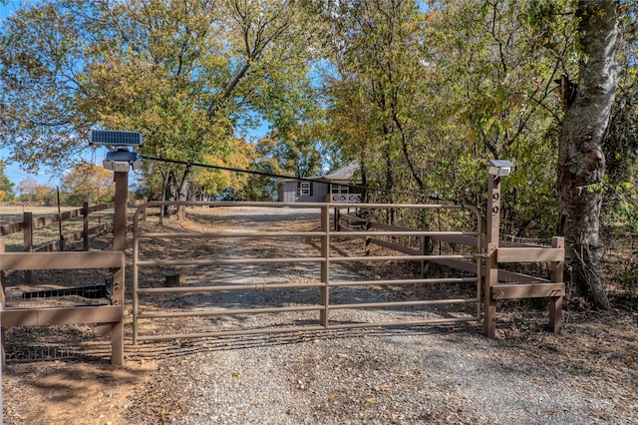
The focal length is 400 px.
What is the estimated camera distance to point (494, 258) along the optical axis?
4738mm

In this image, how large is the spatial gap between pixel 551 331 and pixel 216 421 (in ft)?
13.2

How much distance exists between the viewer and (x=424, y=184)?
9.92 metres

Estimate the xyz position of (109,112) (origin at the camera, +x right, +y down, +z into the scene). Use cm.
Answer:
(-579, -276, 1108)

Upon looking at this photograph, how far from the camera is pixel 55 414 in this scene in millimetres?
2920

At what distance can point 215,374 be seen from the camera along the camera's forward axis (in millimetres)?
3666

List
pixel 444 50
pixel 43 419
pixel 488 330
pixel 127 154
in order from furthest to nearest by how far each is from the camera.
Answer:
pixel 444 50, pixel 488 330, pixel 127 154, pixel 43 419

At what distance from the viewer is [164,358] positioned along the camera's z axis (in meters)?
3.99

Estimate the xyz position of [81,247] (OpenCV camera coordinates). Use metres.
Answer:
(-6.21, 0.92, 10.48)

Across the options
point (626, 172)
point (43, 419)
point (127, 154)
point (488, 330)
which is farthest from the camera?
point (626, 172)

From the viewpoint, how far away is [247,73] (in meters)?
15.8

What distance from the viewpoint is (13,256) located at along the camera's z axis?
11.6ft

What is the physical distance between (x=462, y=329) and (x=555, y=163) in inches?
145

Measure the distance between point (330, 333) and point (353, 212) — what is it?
43.9 ft

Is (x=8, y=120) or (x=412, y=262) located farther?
(x=8, y=120)

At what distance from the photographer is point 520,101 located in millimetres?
6125

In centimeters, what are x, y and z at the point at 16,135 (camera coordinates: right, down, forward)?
(-907, -232, 1203)

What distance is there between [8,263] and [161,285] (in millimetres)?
3996

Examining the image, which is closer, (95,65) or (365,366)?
(365,366)

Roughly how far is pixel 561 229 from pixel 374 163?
701 centimetres

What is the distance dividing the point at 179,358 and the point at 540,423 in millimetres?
3195

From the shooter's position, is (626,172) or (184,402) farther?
(626,172)

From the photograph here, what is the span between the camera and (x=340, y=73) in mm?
11477
